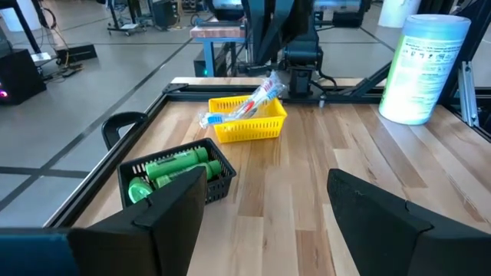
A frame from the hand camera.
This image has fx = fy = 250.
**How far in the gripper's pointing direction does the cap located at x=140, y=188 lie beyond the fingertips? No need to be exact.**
18 cm

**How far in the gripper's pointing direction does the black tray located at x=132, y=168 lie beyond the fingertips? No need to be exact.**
25 cm

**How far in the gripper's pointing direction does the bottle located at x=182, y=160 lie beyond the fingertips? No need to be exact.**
26 cm

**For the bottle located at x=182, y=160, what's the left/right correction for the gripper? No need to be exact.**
Left by 11 cm

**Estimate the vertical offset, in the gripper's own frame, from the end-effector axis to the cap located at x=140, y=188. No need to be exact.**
Down by 11 cm

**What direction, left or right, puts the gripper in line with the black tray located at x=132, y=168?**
Left

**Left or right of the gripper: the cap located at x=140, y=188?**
Left

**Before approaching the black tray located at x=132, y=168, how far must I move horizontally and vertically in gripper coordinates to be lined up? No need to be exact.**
Left by 19 cm; down by 12 cm

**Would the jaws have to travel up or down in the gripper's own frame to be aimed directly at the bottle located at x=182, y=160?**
Down

